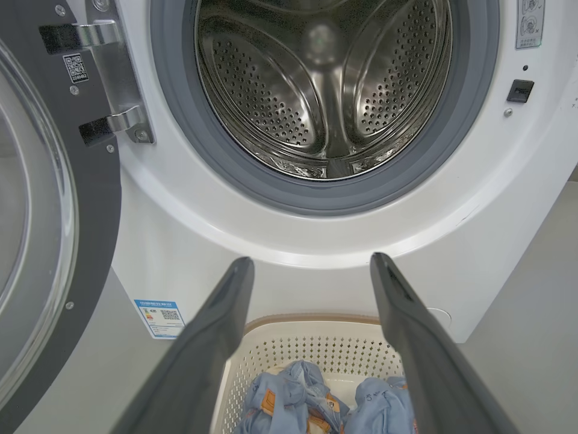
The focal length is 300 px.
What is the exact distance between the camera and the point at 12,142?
0.638ft

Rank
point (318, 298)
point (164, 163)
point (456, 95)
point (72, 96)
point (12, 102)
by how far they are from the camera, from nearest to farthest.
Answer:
point (12, 102) < point (72, 96) < point (456, 95) < point (164, 163) < point (318, 298)

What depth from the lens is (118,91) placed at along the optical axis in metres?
0.281

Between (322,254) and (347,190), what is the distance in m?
0.101

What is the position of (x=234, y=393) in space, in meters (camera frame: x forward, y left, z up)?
(0.401, 0.070, -0.232)

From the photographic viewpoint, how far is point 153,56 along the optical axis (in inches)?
10.84

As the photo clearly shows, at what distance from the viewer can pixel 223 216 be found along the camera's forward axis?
15.29 inches

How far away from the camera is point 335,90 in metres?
0.585

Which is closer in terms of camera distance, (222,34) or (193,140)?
(193,140)

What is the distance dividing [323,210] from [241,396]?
0.275 meters

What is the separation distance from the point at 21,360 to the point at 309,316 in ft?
1.021

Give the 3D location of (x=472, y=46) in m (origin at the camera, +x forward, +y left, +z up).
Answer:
(0.248, -0.167, 0.155)

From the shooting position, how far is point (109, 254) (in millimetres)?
305

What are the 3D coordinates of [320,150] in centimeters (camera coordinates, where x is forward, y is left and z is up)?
(65.7, -7.2, 14.6)

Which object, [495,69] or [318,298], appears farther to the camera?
[318,298]

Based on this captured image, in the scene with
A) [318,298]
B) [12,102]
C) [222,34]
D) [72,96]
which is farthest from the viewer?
[222,34]

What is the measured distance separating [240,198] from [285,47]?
13.68 inches

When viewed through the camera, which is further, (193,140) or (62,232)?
(193,140)

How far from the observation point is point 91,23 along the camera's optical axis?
0.251 m

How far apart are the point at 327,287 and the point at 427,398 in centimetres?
37.7

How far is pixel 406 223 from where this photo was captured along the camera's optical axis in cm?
37.4

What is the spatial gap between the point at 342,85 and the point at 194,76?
368 mm

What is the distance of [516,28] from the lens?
23.5 centimetres
